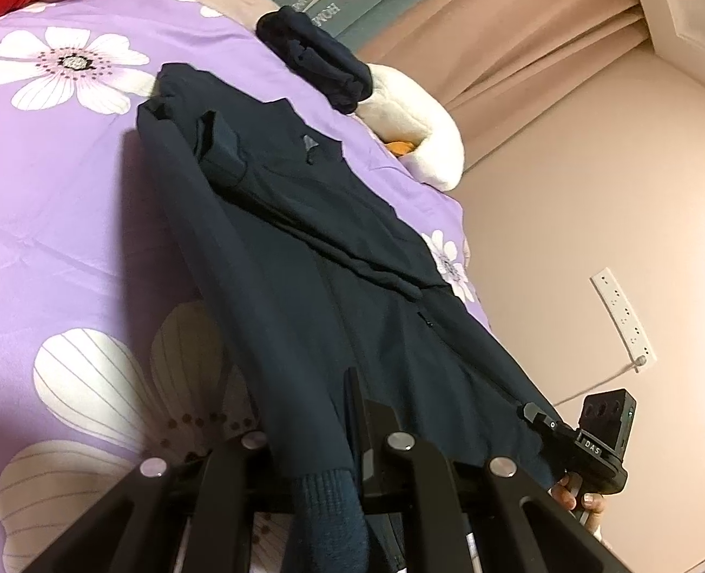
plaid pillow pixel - Not visible.
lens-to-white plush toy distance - 33.9 inches.
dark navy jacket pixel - (326,252)
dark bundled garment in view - Yes.
